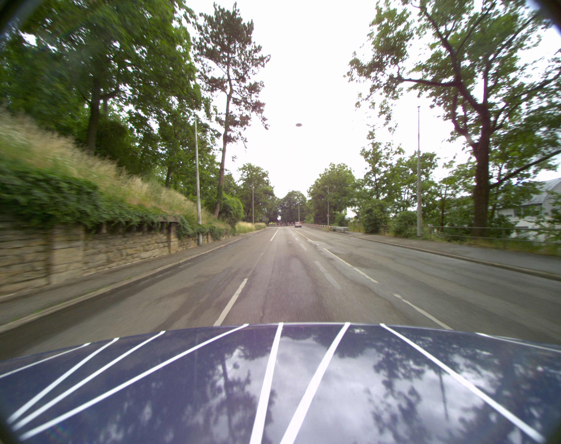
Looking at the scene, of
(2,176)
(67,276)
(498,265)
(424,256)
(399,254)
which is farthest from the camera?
(399,254)

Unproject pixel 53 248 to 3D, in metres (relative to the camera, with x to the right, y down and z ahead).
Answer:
(-5.68, 0.60, 4.90)

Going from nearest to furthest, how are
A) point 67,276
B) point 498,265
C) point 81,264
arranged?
point 67,276 → point 81,264 → point 498,265

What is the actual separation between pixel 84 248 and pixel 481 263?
12894 millimetres

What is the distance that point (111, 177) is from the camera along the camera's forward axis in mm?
6944

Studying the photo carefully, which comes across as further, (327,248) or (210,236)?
(210,236)

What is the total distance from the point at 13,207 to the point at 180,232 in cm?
644

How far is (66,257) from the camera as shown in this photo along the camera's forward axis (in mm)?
5189

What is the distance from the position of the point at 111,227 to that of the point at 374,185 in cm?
2289

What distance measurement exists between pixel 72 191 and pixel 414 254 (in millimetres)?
13023

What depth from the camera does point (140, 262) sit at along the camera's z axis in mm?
7972

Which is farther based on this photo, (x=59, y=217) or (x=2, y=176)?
(x=59, y=217)

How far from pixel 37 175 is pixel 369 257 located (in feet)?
35.3

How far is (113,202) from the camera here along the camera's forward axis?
6.73 meters

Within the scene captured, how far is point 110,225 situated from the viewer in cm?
637

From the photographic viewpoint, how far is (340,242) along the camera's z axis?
15744 millimetres

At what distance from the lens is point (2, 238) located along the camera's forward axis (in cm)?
416

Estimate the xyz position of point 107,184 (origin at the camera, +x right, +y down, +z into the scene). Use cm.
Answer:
(-612, -140, 692)

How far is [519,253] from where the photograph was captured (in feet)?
25.3

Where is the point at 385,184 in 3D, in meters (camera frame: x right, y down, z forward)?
(12.20, -4.62, 23.23)

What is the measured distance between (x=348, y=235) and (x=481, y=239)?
1170 centimetres

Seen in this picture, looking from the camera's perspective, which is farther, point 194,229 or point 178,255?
point 194,229

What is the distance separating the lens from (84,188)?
5532 mm
